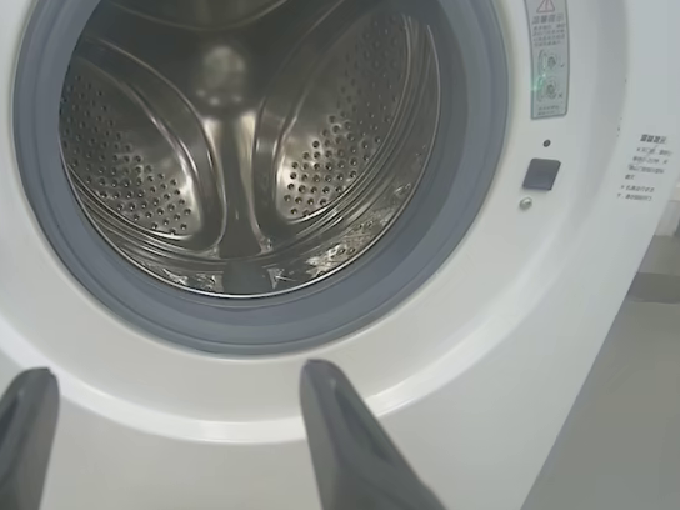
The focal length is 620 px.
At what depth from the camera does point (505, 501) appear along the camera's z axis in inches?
24.10

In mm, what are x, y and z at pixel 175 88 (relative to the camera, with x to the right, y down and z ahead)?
(-181, -188, 673)

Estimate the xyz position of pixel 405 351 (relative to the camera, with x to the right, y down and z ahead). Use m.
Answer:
(0.051, 0.078, 0.522)

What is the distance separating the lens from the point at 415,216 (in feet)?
1.591

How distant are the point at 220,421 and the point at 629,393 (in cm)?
81.9

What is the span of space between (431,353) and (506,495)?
18.2cm

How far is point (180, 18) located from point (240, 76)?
91 millimetres

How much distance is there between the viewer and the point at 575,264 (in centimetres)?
49.3

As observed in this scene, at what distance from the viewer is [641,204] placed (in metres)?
0.482

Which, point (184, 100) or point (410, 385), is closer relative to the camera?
point (410, 385)

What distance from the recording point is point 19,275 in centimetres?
40.3

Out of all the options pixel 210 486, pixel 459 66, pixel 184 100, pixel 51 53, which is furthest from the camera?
pixel 184 100

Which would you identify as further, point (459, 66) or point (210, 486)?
point (210, 486)

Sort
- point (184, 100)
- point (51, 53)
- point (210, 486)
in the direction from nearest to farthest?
point (51, 53), point (210, 486), point (184, 100)

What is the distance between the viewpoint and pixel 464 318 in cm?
51.7

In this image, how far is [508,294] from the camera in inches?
20.20

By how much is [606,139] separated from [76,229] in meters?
0.360

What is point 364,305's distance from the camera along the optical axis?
1.621 ft

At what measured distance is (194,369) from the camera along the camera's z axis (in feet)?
1.583

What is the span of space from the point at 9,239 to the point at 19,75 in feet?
0.373

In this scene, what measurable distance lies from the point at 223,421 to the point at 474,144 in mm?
291

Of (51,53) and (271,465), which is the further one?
(271,465)

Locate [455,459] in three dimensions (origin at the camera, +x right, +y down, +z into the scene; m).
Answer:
(0.098, 0.179, 0.570)
